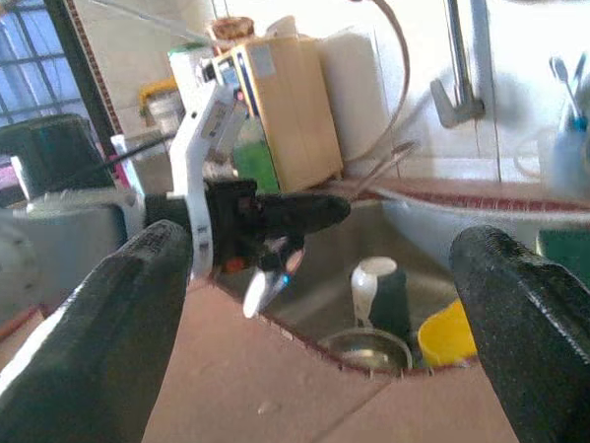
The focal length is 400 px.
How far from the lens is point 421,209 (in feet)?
1.95

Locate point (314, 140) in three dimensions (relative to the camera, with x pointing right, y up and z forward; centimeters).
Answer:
(3.7, 15.3, 75.1)

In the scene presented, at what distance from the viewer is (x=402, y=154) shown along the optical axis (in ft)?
2.31

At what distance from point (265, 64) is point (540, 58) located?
1.334ft

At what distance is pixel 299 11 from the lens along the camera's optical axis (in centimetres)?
78.4

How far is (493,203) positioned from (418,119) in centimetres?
20.7

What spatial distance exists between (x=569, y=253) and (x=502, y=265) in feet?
0.96

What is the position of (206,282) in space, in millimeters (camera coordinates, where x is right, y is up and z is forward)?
(-113, -77, 509)

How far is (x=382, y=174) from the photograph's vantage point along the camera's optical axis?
0.76 m

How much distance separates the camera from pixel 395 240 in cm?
65.8

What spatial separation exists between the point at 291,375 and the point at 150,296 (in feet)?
0.82

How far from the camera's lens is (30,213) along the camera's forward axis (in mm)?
200

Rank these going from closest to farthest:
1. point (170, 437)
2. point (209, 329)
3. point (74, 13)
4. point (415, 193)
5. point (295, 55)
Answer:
point (170, 437) < point (209, 329) < point (415, 193) < point (295, 55) < point (74, 13)

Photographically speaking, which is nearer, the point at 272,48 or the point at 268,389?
the point at 268,389

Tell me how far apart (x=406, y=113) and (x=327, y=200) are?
1.459ft

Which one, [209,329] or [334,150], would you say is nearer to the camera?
[209,329]

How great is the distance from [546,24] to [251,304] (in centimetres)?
46.6

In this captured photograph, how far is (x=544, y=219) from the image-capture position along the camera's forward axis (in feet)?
1.44

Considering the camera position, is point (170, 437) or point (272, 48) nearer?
point (170, 437)

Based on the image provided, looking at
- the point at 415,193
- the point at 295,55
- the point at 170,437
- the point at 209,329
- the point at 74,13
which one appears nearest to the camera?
the point at 170,437

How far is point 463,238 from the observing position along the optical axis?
9.4 cm

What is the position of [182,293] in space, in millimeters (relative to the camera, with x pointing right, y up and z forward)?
(-26, -17, 93)

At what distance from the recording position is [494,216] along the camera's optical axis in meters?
0.49
